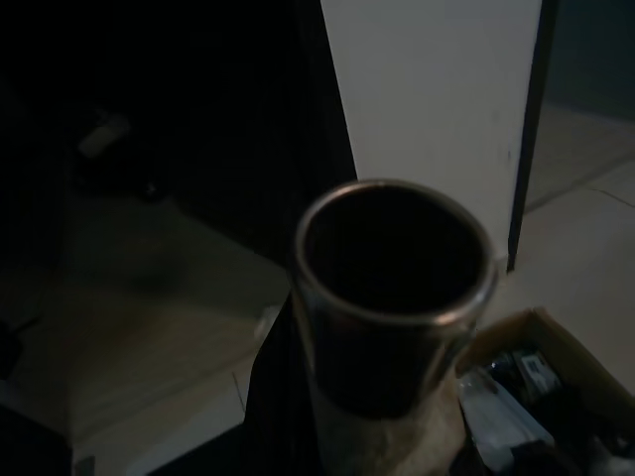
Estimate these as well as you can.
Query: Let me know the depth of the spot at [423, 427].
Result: Close to 0.070 m.
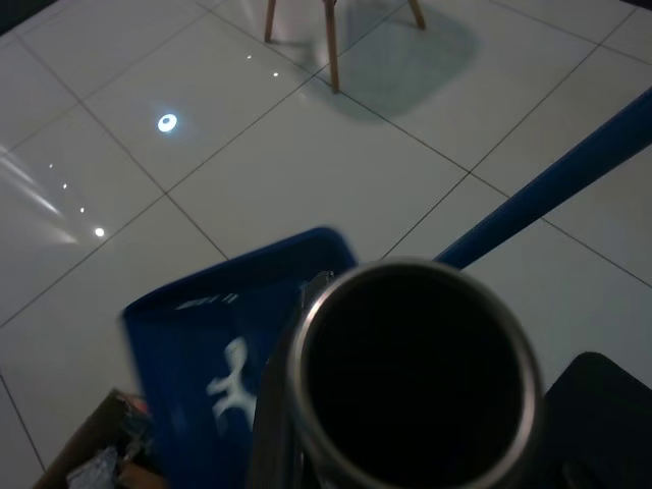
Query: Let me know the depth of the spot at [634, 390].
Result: Close to 0.515 m.
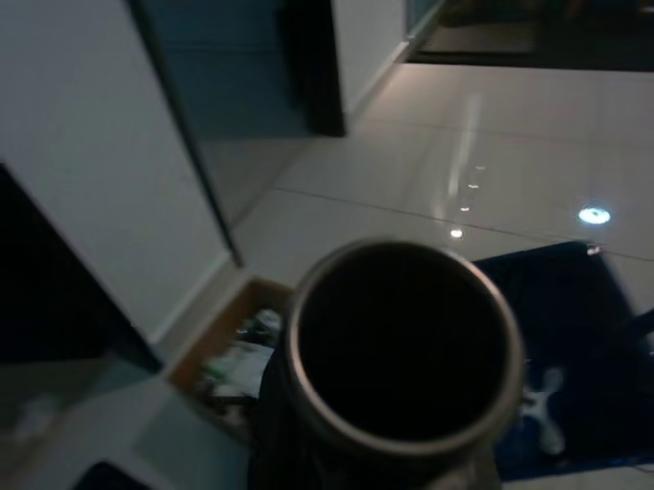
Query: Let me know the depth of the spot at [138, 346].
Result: Close to 0.761 m.
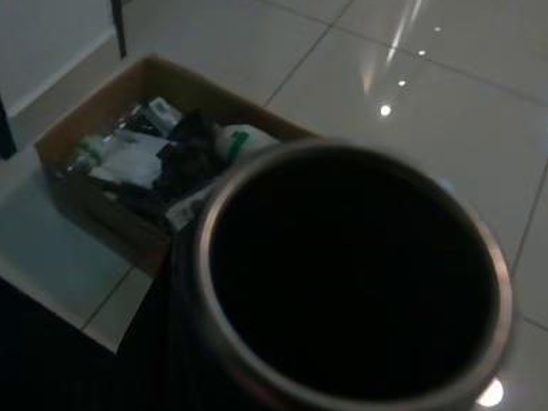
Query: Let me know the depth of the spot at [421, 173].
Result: Close to 0.072 m.
